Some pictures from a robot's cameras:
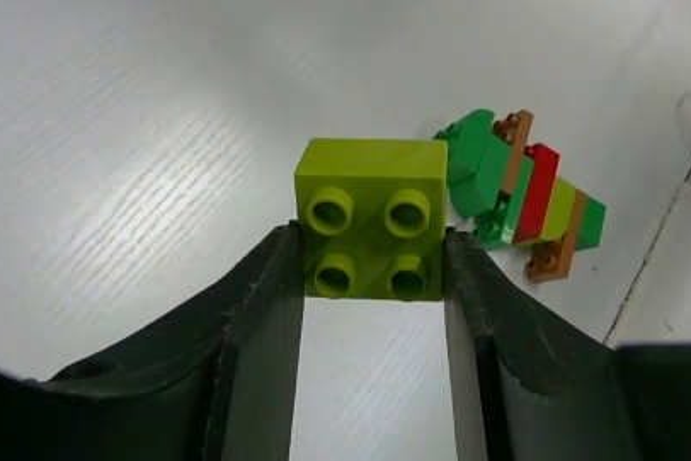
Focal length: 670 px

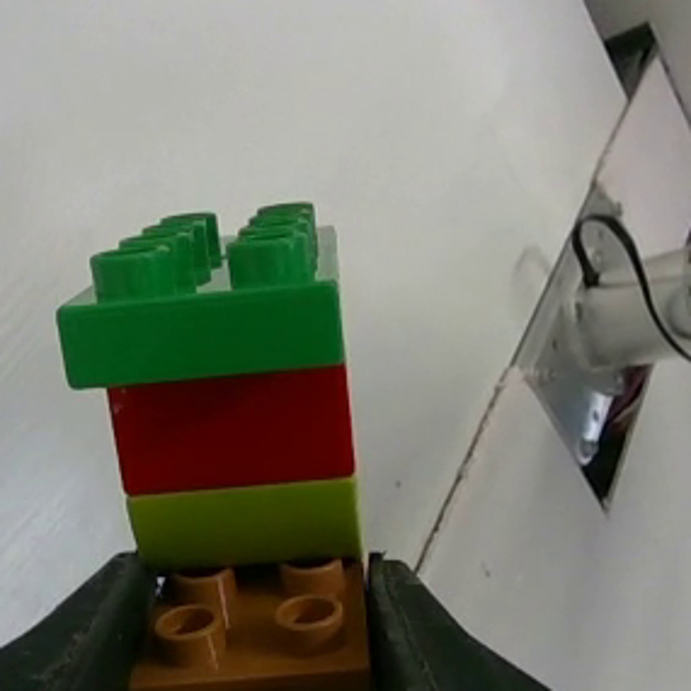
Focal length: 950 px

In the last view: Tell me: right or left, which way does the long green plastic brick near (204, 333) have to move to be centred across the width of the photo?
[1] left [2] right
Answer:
[2] right
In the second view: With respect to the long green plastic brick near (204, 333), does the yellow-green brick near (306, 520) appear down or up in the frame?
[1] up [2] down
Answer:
[2] down
